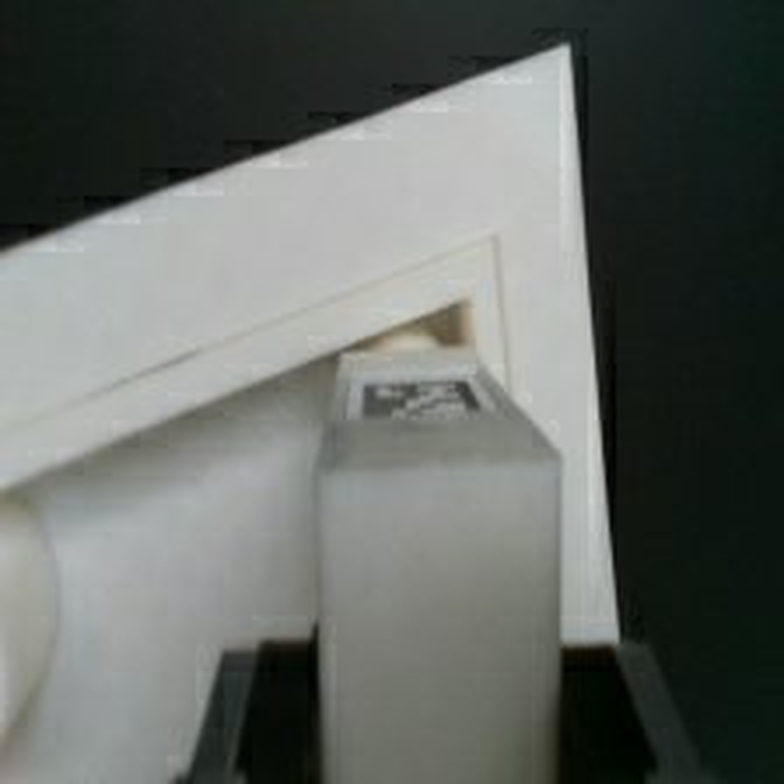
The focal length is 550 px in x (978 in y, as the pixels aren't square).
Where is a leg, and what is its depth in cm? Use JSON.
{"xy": [439, 544], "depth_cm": 7.0}
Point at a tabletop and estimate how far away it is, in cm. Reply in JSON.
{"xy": [281, 316], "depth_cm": 12.7}
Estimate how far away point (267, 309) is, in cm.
12.6
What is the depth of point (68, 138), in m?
0.144
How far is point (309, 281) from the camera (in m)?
0.126
